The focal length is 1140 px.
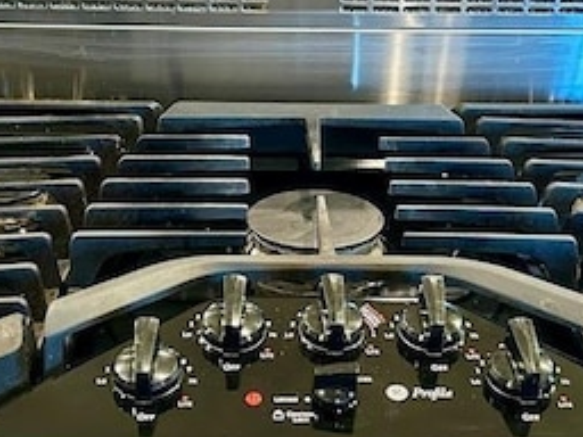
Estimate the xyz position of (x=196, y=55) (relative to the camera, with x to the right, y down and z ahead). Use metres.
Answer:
(-0.08, -0.14, 0.97)

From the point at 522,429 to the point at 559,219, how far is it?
0.21 metres

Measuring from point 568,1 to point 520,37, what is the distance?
0.16ft

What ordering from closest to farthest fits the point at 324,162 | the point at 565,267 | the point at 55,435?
the point at 55,435
the point at 565,267
the point at 324,162

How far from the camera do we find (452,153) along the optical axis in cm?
85

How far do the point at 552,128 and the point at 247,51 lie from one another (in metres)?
0.26

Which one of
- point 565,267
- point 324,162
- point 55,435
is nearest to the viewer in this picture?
point 55,435

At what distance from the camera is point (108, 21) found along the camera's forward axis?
3.15ft

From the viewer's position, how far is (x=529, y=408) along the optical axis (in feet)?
2.00

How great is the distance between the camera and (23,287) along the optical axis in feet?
2.19

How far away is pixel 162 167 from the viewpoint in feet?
2.66

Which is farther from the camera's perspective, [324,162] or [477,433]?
[324,162]

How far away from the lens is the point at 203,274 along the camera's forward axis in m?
0.67

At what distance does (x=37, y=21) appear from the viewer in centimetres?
96

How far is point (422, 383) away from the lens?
63 centimetres

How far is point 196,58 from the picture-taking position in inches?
38.4

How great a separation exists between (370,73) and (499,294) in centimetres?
38

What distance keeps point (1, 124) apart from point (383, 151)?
0.30 m

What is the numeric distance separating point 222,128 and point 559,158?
0.26 metres

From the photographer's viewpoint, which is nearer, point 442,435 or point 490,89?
point 442,435

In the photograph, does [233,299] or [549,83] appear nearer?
[233,299]

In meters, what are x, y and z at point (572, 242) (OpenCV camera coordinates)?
(0.17, 0.01, 0.71)

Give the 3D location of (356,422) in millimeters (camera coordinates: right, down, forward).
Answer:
(34, 108, 600)
